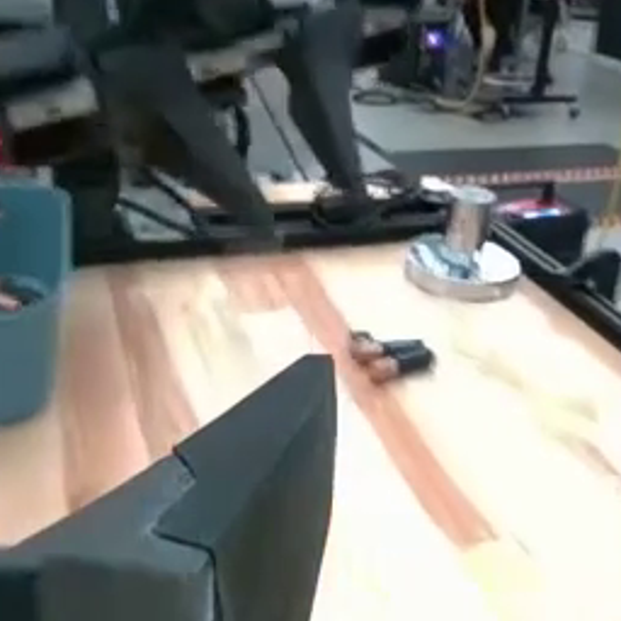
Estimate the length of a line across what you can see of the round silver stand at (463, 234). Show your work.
Real size ≈ 9.6 cm
Endpoints: (463, 187), (463, 299)
Size in pixels = 299 - 187 = 112 px
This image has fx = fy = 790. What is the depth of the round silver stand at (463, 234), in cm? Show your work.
Depth = focal length × real size / size in pixels = 790 × 9.6 / 112 = 67.7 cm
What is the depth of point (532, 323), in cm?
64.1
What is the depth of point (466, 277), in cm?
67.2
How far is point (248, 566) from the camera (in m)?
0.07
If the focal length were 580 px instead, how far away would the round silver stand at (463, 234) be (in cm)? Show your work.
Depth = focal length × real size / size in pixels = 580 × 9.6 / 112 = 49.7 cm
